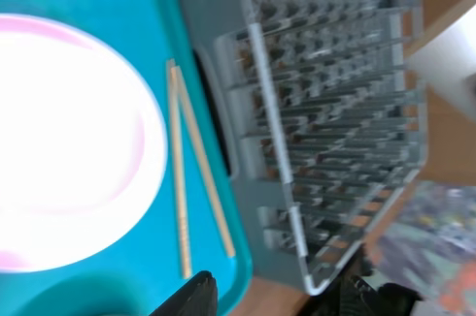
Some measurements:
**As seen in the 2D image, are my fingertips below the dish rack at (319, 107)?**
Yes.

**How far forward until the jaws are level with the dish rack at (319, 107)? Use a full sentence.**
The forward offset of the dish rack at (319, 107) from the gripper's fingertips along the approach axis is 42.3 centimeters.

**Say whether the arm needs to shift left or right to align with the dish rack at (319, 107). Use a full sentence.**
The dish rack at (319, 107) is positioned to the gripper's right.

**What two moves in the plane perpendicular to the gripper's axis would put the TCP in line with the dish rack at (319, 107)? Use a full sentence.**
To center the dish rack at (319, 107) on the tool axis, the gripper moves 6.1 centimeters right and 5.0 centimeters down.

